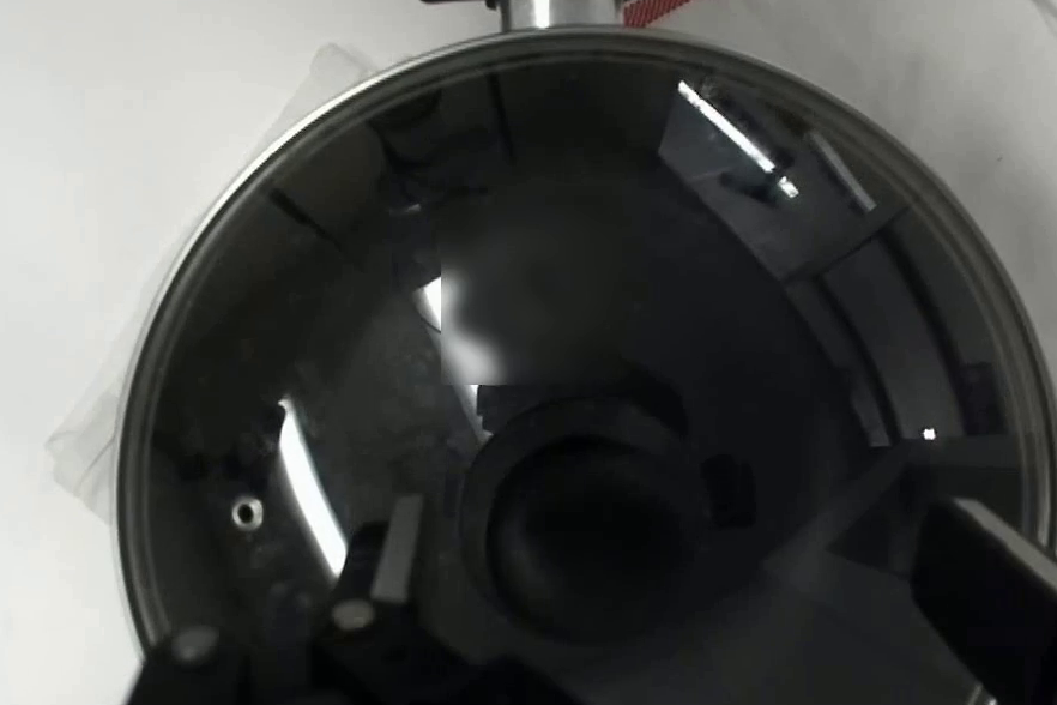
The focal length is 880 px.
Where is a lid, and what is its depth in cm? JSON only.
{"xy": [616, 375], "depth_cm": 32.3}
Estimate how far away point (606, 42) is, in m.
0.231
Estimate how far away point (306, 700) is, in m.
0.110
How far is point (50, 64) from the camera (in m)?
0.346
